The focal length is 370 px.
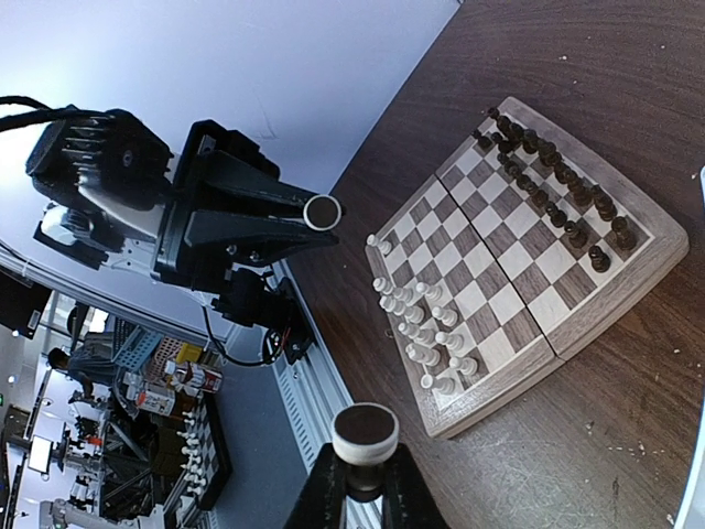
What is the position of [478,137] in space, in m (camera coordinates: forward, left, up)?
(0.404, -0.140, 0.145)

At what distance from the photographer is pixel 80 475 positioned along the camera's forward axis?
2.21 metres

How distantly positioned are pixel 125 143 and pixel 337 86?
65.0 cm

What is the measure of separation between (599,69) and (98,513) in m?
3.94

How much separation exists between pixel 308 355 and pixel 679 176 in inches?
21.25

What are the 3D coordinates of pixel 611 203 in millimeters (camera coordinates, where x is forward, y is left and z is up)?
(250, -203, 47)

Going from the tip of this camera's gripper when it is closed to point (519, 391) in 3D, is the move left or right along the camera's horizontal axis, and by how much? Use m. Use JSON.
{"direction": "right", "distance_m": 0.137}

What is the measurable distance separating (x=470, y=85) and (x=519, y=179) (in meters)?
0.27

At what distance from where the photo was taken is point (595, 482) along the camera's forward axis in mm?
210

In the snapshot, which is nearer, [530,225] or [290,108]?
[530,225]

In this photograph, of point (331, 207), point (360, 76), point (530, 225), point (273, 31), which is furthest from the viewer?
point (360, 76)

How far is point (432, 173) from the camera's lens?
51.4 centimetres

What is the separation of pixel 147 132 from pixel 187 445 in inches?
32.76

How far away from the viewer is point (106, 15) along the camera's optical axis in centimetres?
47.6

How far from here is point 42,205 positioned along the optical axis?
0.57 meters

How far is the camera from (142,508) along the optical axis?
8.407 ft

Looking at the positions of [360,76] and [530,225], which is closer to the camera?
[530,225]

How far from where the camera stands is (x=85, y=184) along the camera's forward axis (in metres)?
0.13

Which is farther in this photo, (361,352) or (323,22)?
(323,22)

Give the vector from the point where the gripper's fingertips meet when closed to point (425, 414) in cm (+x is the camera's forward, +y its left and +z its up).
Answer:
(24.4, -6.4, -9.3)

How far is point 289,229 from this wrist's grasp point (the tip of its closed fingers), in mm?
121

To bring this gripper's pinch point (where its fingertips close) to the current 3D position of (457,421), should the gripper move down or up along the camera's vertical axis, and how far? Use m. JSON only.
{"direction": "down", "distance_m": 0.089}

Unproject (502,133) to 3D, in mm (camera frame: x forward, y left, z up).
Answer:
(376, -160, 141)

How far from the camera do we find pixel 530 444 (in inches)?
10.49

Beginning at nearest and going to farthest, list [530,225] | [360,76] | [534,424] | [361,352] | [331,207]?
[331,207] < [534,424] < [530,225] < [361,352] < [360,76]

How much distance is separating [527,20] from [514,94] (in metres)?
0.17

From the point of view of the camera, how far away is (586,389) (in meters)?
0.25
